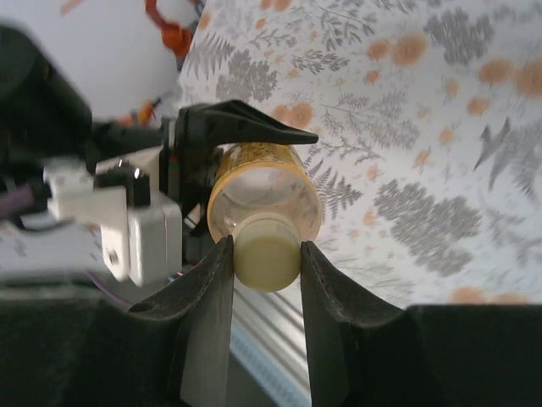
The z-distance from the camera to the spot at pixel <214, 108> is 231 mm.
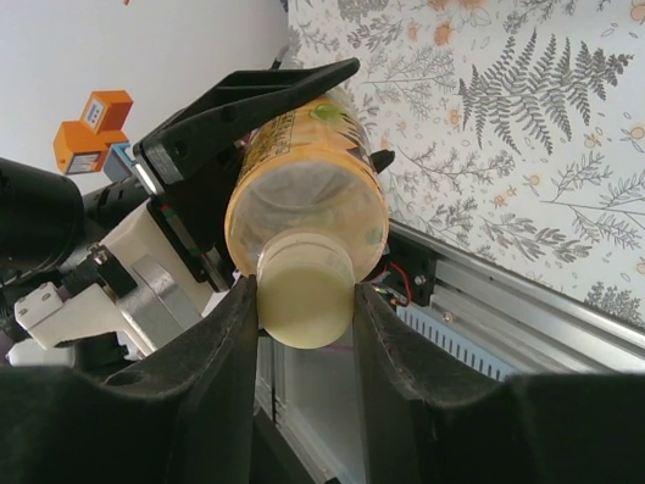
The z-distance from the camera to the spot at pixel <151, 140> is 203 mm.
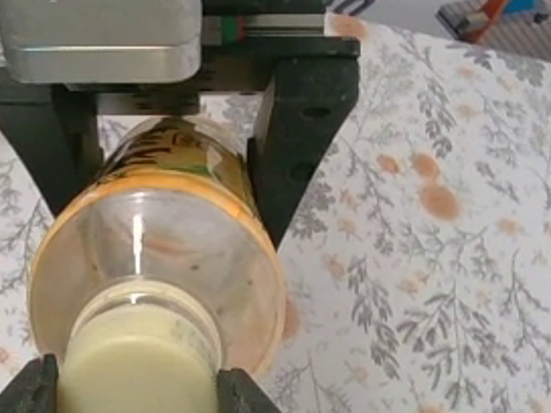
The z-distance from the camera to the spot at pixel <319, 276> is 630 mm.
